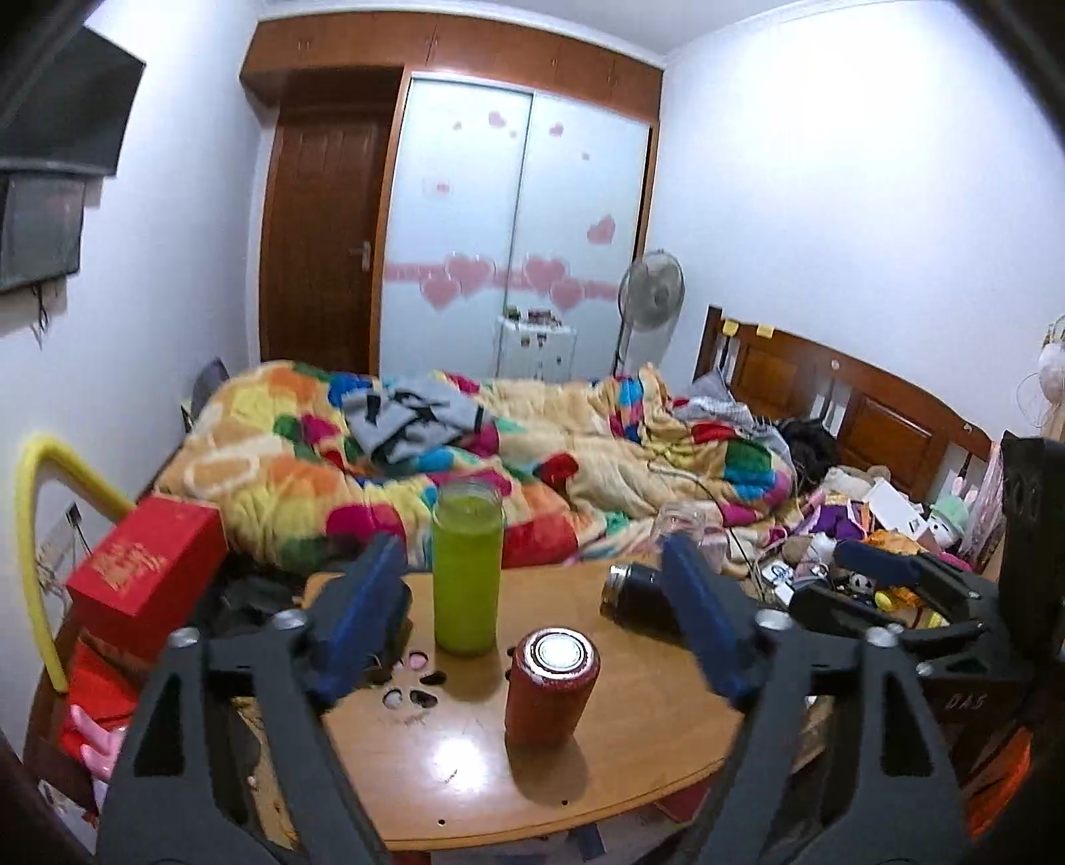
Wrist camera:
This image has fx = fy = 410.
Operator: Is the red cup at (x=550, y=692) nearer to the camera than the tall green bottle at (x=466, y=566), or the other way round? Tell me briefly.
Robot: That would be the red cup.
Operator: For a 5 in opening, is the tall green bottle at (x=466, y=566) narrow enough? Reply YES or NO.
Robot: YES
Operator: If I'm looking through this camera, how far away is the wooden table at (x=639, y=753) (inches)? Roughly is fine. Tell me briefly.
Robot: Looks like 11 in.
